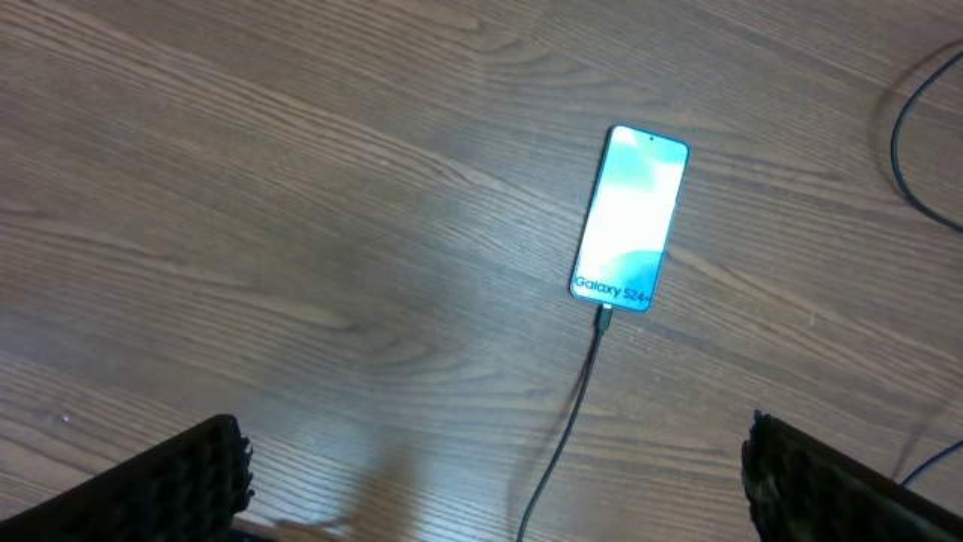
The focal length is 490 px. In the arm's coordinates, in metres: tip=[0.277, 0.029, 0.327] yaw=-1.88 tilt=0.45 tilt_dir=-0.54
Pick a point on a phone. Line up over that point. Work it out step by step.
Phone: at (643, 158)
Spot straight below the gripper: (437, 304)
Error right in the picture: about 0.179 m
Error up in the picture: about 0.131 m
Picture right, in the arm's axes = (cos(yaw), sin(yaw)) = (cos(-1.88), sin(-1.88)) = (-0.304, -0.953)
Picture up, in the arm's axes = (-sin(yaw), cos(yaw)) = (0.953, -0.304)
Move = error right * picture right + error up * picture up = 0.179 * (-0.304, -0.953) + 0.131 * (0.953, -0.304) = (0.070, -0.210) m
Target = tip + move = (0.277, 0.029) + (0.070, -0.210) = (0.347, -0.181) m
Length of the move = sqrt(0.070^2 + (-0.210)^2) = 0.221 m
Lined up to begin with (within 0.02 m)? 0.221 >= 0.02, so no
